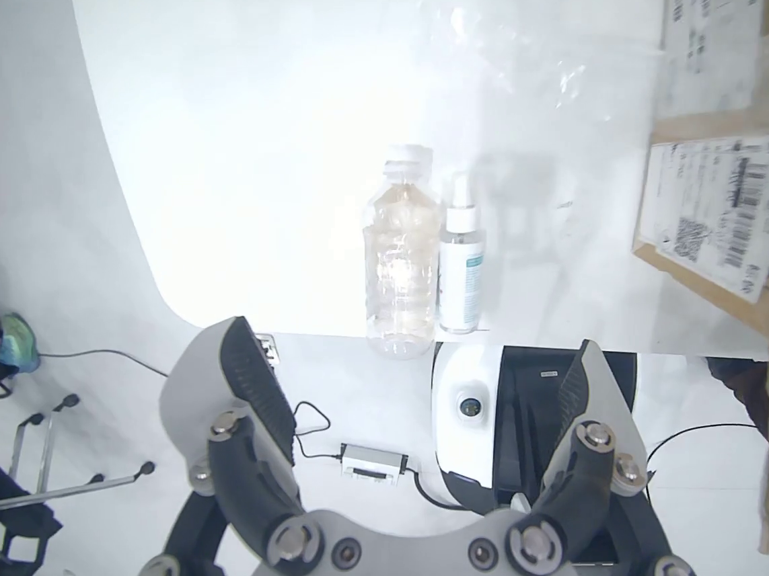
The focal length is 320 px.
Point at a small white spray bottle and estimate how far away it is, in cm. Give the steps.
Location: (461, 242)
Endpoints: (457, 333), (465, 173)
Apparent size = sqrt((465 - 457)**2 + (333 - 173)**2) = 160 px
Physical size ~ 14.0 cm
Distance from the camera = focal length * physical size / apparent size = 320 * 14.0 / 160 = 28.0 cm
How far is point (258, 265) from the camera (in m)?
0.34
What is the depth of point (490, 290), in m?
0.33
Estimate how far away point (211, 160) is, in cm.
28.8
